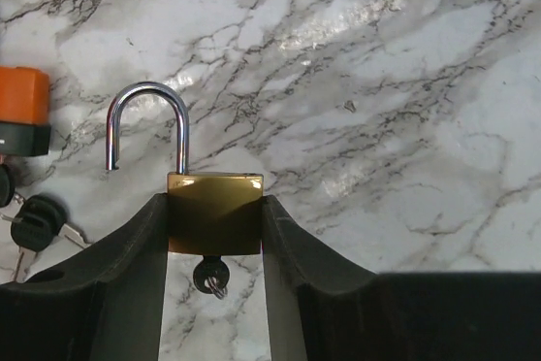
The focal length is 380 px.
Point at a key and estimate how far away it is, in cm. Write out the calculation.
Position in the image: (212, 274)
Endpoints: (193, 277), (229, 277)
Size in the image = 229 - 193 = 36 px
Physical size ~ 1.5 cm
Depth = focal length * physical size / size in the image = 380 * 1.5 / 36 = 15.8 cm
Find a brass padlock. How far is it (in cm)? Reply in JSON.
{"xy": [214, 208], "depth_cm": 14.1}
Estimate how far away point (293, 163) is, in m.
0.20
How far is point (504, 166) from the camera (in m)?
0.20
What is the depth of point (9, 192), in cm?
18.9
